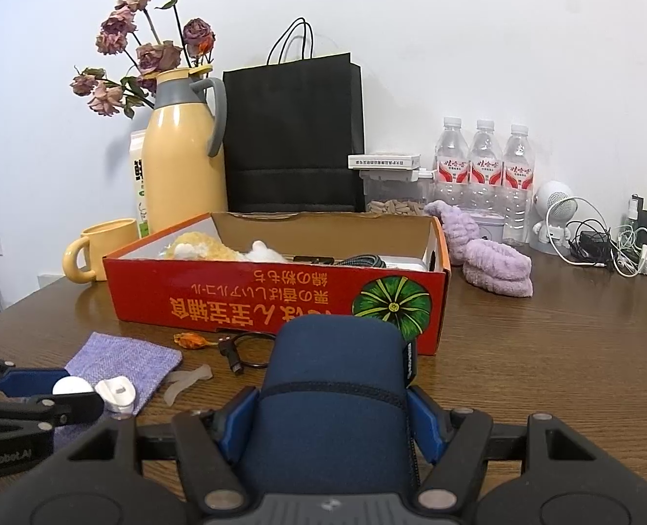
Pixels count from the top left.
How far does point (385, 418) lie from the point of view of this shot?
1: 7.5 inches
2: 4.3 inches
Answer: 2: 4.3 inches
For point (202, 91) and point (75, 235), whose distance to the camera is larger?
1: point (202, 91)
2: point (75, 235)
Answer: 2: point (75, 235)
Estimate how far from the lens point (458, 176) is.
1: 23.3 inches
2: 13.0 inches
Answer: 1: 23.3 inches
